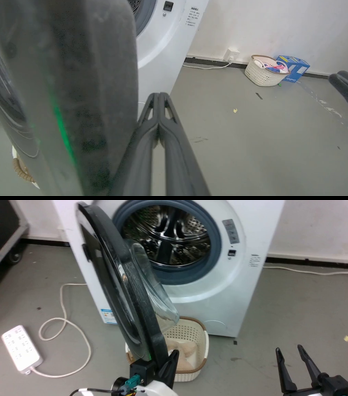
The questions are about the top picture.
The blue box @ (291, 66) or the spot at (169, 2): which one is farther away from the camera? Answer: The blue box @ (291, 66)
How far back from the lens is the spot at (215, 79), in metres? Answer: About 1.192 m
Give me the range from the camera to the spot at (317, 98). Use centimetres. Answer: About 142.6 cm
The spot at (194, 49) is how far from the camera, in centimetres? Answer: About 117.2 cm
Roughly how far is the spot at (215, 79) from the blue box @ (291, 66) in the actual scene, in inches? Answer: About 27.9 in
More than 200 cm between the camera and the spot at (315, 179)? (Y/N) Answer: N
